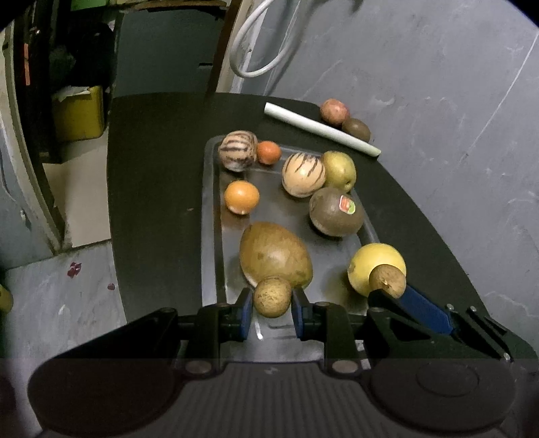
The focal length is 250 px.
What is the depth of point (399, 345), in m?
0.07
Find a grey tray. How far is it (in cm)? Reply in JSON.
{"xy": [210, 216], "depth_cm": 23.2}
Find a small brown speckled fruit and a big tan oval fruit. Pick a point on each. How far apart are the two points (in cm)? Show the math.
Small brown speckled fruit: pixel (272, 296), depth ≈ 14.6 cm
Big tan oval fruit: pixel (275, 258), depth ≈ 18.8 cm
Offset across the image ≈ 1.9 cm
Depth offset = 18.8 - 14.6 = 4.2 cm
Straight-line distance = √(offset across the image² + depth offset²) = √(1.9² + 4.2²) = 4.6 cm
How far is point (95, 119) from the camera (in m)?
1.13
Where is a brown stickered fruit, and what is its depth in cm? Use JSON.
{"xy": [335, 212], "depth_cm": 25.9}
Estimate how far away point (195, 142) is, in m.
0.32
